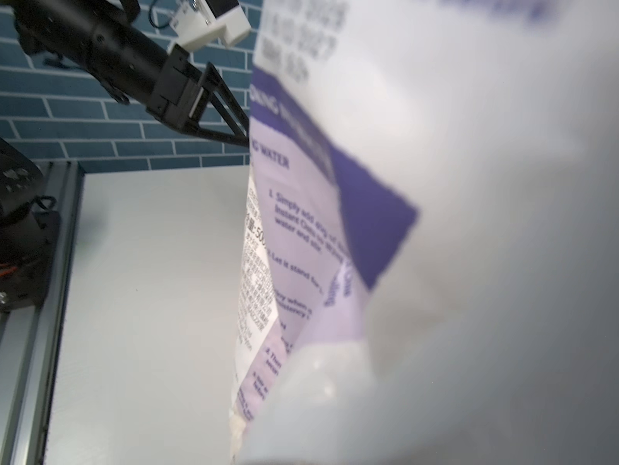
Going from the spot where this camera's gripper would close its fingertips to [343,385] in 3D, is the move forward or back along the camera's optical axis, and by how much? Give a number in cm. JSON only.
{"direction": "back", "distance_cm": 4.0}

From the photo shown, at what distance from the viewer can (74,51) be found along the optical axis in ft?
0.818

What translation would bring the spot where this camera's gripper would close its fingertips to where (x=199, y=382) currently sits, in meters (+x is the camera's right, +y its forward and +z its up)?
(-0.134, 0.215, -0.113)

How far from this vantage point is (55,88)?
539 mm

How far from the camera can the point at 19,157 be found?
330mm

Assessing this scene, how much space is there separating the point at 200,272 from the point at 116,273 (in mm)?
119

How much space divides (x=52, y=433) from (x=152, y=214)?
35.3 cm

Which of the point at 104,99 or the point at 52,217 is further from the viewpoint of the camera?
the point at 104,99

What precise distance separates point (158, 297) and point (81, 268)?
130 mm

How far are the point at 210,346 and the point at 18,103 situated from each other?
0.595 metres

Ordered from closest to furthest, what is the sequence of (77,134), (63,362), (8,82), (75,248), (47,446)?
1. (47,446)
2. (63,362)
3. (75,248)
4. (8,82)
5. (77,134)

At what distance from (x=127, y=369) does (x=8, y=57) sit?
579 millimetres

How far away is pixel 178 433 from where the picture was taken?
0.268 metres

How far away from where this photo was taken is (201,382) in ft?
1.013

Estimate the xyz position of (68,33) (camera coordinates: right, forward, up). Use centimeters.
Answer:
(-21.2, 24.1, 16.3)

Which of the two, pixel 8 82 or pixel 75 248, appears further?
pixel 8 82

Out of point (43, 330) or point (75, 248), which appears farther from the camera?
point (75, 248)

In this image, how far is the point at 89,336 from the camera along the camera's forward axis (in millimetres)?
328

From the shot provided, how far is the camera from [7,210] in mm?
341

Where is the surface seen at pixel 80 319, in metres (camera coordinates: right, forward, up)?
(-0.296, 0.342, -0.106)

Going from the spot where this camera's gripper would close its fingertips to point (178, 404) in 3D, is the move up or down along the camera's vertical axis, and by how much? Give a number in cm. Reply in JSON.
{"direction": "down", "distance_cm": 12.4}

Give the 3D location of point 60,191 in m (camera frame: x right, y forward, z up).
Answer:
(-0.471, 0.509, 0.072)

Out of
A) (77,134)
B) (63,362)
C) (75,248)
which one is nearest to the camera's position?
(63,362)

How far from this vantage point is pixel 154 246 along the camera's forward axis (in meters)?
0.461

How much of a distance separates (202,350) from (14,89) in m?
0.596

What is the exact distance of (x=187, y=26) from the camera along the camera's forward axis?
26.8 cm

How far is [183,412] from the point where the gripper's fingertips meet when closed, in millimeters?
269
